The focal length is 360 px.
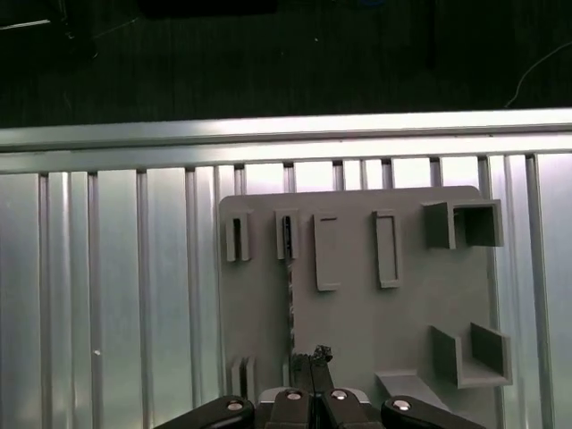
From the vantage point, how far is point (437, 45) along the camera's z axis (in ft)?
3.725

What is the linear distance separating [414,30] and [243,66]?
56.4cm

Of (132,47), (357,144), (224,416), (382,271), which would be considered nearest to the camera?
(224,416)

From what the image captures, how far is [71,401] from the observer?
27.6cm

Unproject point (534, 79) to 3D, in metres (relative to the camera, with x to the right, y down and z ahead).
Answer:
(0.815, -0.459, 1.144)

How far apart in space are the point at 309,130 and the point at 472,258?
164 mm

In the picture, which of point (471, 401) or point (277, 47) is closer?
point (471, 401)

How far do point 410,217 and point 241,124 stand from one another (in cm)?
15.3

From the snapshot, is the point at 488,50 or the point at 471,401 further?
the point at 488,50

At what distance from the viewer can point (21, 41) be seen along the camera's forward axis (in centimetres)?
110.2

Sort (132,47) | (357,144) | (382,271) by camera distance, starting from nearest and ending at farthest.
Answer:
(382,271) < (357,144) < (132,47)

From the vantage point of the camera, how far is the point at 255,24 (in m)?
1.120

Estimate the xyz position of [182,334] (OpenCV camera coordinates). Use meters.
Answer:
(-0.081, 0.091, 0.279)

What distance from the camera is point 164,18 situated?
1113mm

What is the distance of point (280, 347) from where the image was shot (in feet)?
0.898

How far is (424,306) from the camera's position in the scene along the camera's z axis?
275 mm

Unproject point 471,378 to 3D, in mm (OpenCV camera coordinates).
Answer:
(127, 108, 239)

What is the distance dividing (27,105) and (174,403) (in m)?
1.207

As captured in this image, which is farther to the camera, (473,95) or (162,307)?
(473,95)

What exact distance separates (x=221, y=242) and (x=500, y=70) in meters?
1.250

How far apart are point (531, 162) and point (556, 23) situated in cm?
125.5

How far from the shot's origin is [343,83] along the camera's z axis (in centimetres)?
111.8

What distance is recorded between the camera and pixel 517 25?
114.9 cm
